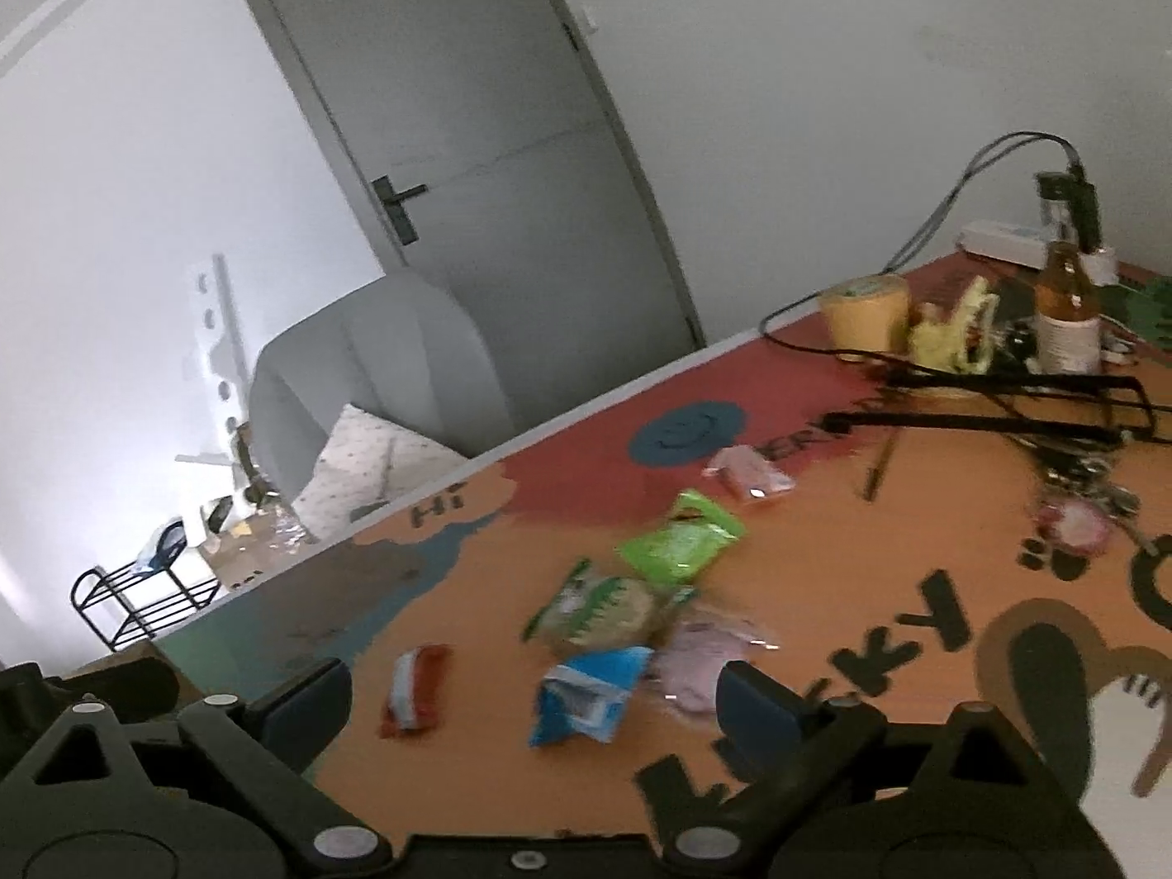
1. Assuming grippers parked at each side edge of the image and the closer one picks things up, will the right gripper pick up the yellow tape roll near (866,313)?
yes
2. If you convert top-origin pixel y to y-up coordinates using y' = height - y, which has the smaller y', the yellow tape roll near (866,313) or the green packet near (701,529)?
the green packet
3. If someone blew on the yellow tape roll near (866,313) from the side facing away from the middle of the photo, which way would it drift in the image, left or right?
left
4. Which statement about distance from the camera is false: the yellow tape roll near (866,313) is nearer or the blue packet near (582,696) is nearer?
the yellow tape roll is nearer
